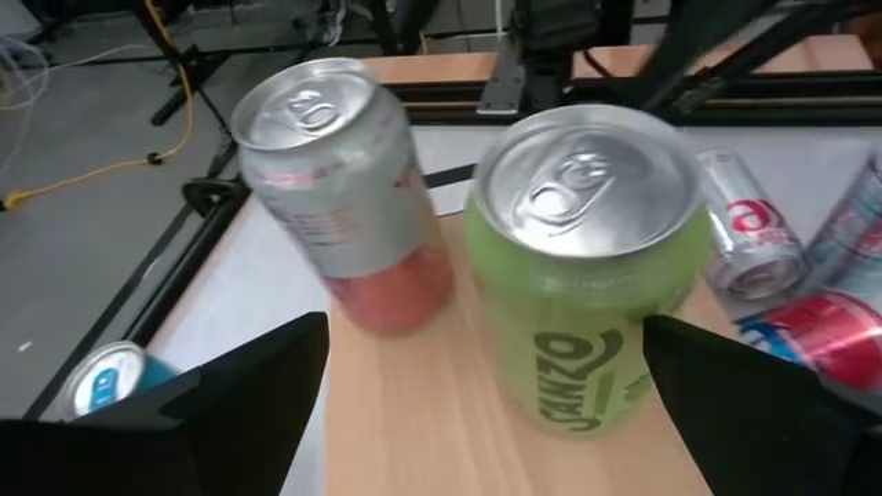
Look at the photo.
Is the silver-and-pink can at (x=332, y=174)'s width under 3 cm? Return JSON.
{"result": false}
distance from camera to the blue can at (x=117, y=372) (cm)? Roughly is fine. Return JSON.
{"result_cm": 27}
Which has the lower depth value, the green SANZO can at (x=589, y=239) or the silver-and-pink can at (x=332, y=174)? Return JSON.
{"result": "green SANZO can"}
